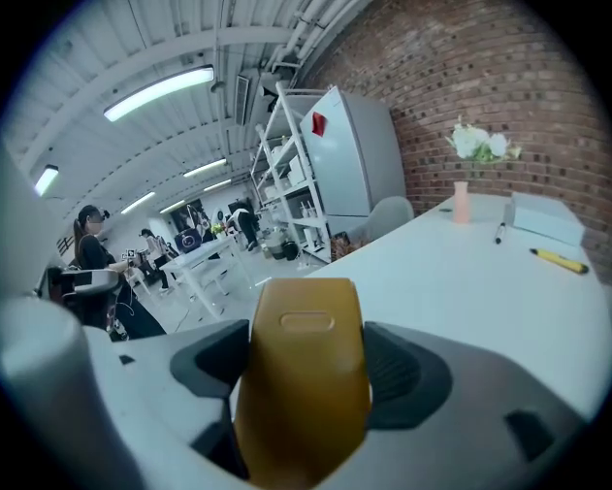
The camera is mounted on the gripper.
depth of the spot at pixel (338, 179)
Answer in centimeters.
101.5 cm
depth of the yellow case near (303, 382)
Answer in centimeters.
6.0 cm
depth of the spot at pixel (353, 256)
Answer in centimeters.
39.6 cm
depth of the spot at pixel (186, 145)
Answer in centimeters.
230.6 cm
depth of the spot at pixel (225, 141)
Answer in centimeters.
294.1 cm
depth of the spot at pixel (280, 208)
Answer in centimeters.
234.0 cm
